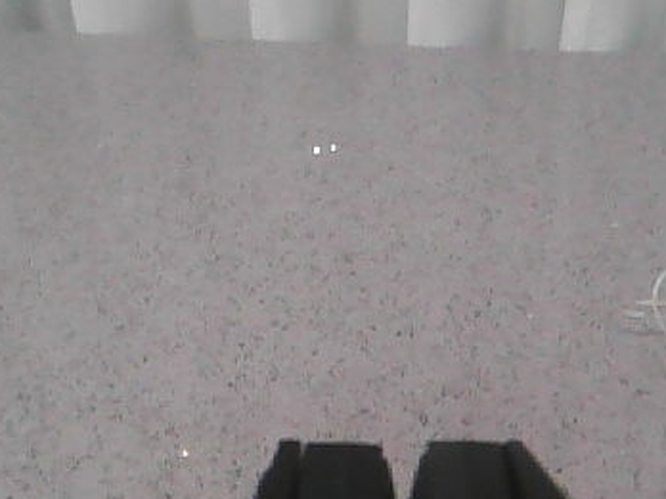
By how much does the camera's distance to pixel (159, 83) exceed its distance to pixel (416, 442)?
12.9 in
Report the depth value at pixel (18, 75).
30.3 in
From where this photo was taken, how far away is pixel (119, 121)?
27.3 in
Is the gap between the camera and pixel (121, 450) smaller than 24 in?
yes
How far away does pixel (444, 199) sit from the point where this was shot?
22.9 in
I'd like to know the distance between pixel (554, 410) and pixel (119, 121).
15.9 in
